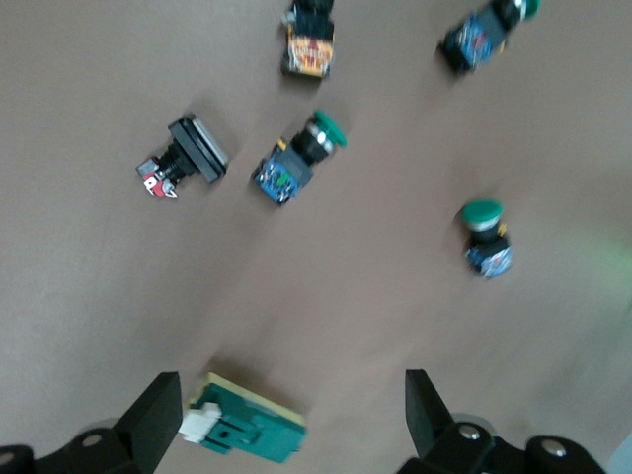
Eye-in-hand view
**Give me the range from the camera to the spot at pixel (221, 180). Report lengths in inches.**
12.6 inches

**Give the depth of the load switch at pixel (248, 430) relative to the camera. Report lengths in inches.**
14.4 inches

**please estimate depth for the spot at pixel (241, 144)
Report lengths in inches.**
12.4 inches

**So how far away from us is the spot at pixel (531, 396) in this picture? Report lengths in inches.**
20.3 inches

